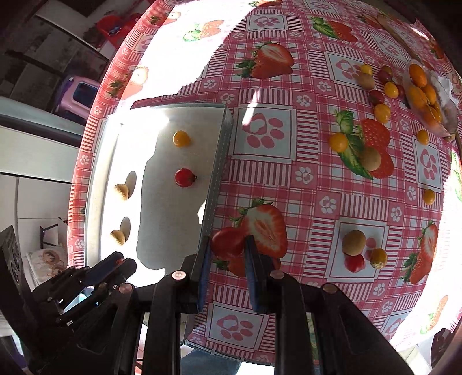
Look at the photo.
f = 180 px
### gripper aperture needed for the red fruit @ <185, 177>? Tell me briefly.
The red fruit @ <185, 177> measures 0.021 m across.

